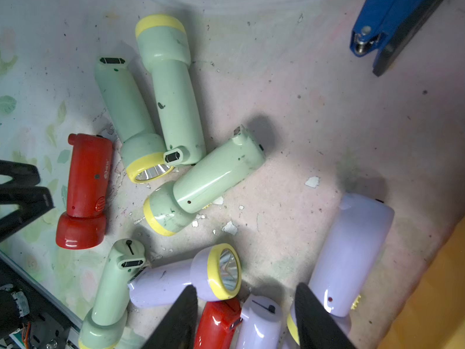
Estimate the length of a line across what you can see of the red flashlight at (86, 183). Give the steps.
True size ≈ 12.3 cm
Edges: (78, 249), (92, 135)
Size in the image = √((92 − 78)² + (249 − 135)²) = 115 px
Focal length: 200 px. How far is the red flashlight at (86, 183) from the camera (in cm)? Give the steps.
Distance from the camera = focal length × true size / size in the image = 200 × 12.3 / 115 = 21.4 cm
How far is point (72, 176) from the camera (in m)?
0.221
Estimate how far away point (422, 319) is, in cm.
13.9
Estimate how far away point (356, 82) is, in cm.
16.9
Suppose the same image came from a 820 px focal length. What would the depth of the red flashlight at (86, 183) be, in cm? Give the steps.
Distance from the camera = focal length × true size / size in the image = 820 × 12.3 / 115 = 87.7 cm
